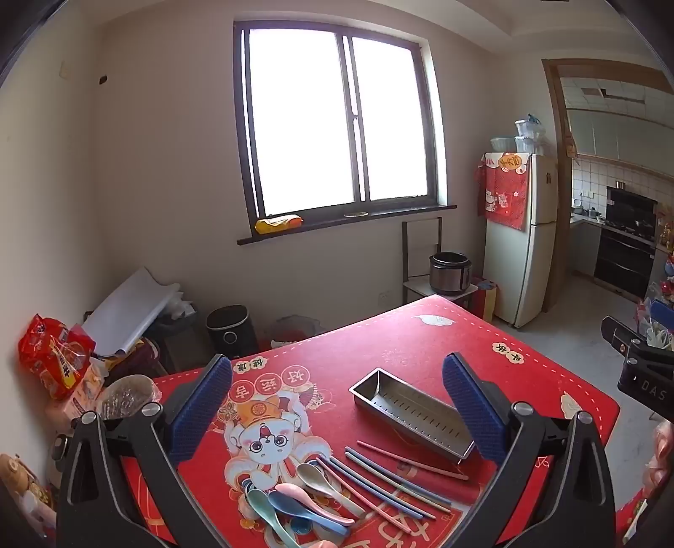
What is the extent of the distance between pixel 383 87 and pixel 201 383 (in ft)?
6.428

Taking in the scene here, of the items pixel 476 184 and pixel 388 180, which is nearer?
pixel 388 180

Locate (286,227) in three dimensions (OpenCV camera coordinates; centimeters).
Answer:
(-25.5, -27.9, 133.0)

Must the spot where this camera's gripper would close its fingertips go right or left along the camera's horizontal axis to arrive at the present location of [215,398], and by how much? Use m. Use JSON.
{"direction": "left", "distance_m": 0.051}

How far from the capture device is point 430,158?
1.738m

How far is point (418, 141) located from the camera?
5.494ft

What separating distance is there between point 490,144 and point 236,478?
2599 millimetres

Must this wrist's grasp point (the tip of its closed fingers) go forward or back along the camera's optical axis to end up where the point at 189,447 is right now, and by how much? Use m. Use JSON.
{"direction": "back", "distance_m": 0.062}

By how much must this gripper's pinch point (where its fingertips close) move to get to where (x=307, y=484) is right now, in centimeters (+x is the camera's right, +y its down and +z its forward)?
(-4.6, 31.1, 20.8)

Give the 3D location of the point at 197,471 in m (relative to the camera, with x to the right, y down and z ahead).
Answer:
(-0.269, 0.375, 0.353)

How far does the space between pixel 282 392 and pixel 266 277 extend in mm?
892

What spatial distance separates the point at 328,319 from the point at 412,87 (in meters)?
1.818

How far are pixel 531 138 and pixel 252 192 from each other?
74.91 inches

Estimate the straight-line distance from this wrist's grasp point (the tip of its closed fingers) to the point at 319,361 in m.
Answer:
0.572

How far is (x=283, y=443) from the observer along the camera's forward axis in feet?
1.427

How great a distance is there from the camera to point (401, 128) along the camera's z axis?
5.195 ft

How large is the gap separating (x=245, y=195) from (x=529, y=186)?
5.937 ft

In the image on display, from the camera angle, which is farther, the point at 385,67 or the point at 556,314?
the point at 556,314

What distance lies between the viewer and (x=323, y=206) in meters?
1.523

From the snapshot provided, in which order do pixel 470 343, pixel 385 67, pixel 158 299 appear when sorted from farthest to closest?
pixel 385 67, pixel 158 299, pixel 470 343

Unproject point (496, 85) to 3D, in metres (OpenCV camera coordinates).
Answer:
(1.507, -1.820, 1.547)

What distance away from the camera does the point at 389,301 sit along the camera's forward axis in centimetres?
180.6

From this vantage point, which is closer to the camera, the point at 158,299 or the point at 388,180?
the point at 158,299

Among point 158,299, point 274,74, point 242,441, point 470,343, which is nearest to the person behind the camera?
point 242,441

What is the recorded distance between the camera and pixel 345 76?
127.4cm

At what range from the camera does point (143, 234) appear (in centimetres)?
104.3

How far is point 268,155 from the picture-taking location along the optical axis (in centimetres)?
130.7
